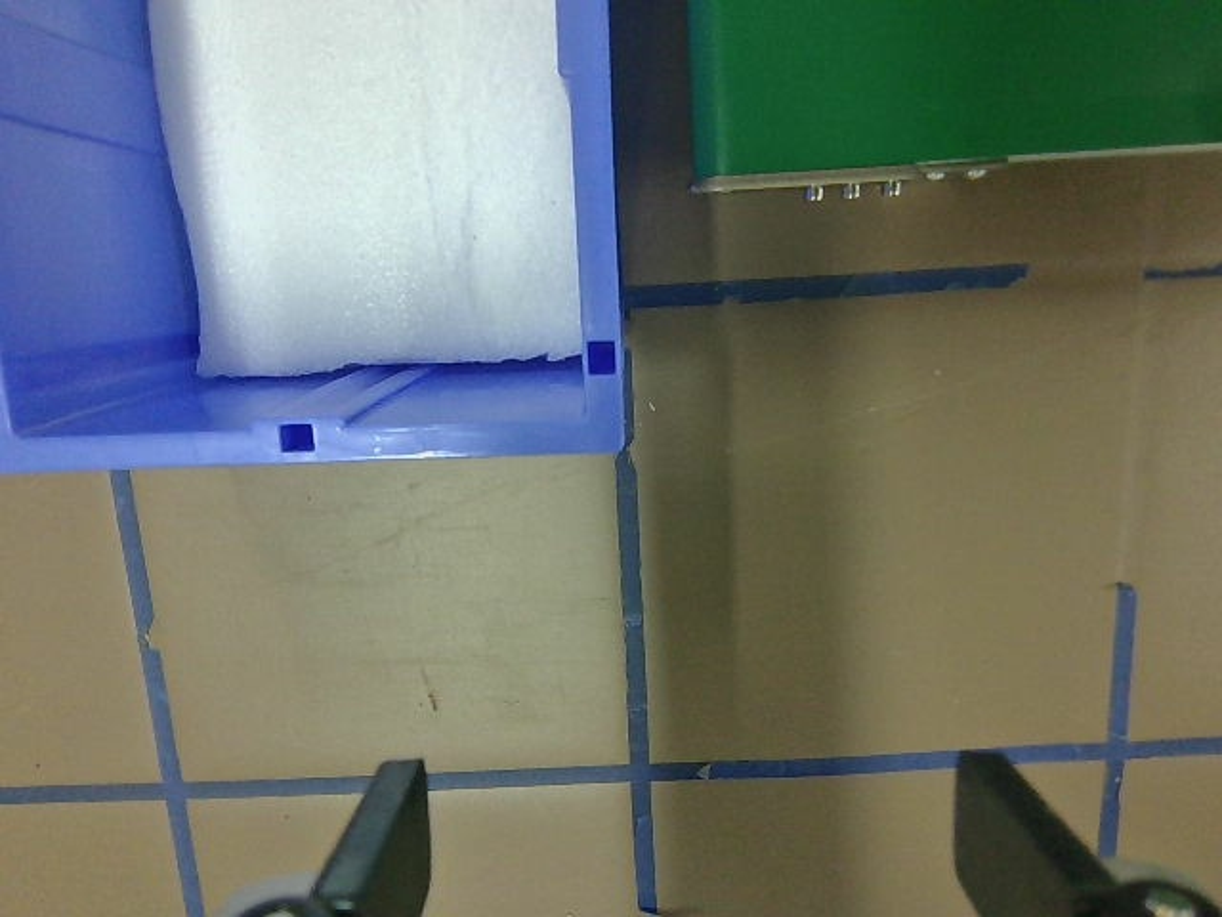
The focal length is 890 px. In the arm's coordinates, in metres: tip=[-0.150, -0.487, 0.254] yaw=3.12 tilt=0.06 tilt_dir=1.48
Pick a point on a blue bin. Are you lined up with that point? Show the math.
Blue bin: at (104, 390)
Where the gripper would land: (648, 487)
Offset right in the image: about -0.198 m
Offset up in the image: about 0.058 m
Image right, in the arm's axes = (cos(yaw), sin(yaw)) = (cos(3.12), sin(3.12)) = (-1.000, 0.022)
Image up, in the arm's axes = (-sin(yaw), cos(yaw)) = (-0.022, -1.000)
Move = offset right * image right + offset up * image up = -0.198 * (-1.000, 0.022) + 0.058 * (-0.022, -1.000) = (0.197, -0.062) m
Target = tip + move = (-0.150, -0.487) + (0.197, -0.062) = (0.047, -0.549) m
Distance to move = sqrt(0.197^2 + (-0.062)^2) = 0.207 m
Lined up (within 0.02 m)? 0.207 >= 0.02, so no
